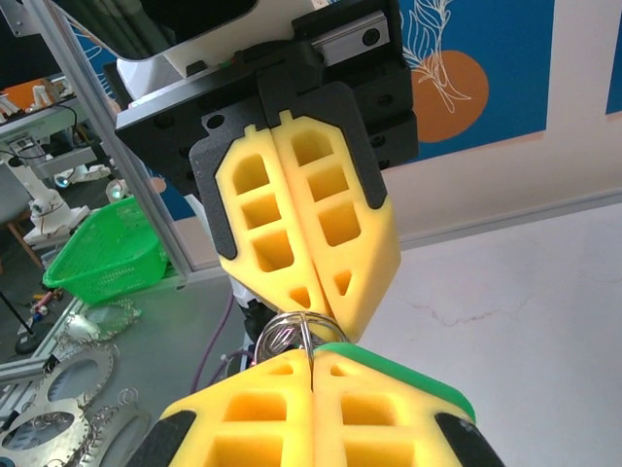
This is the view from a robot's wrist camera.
the spot at (52,38) camera depth ... 61 cm
the spot at (199,142) camera depth ... 12 cm
the spot at (372,180) camera depth ... 10 cm
the spot at (92,449) camera depth ... 54 cm
the spot at (35,423) camera depth ... 61 cm
the spot at (424,276) camera depth ... 67 cm
the spot at (197,32) depth value ... 11 cm
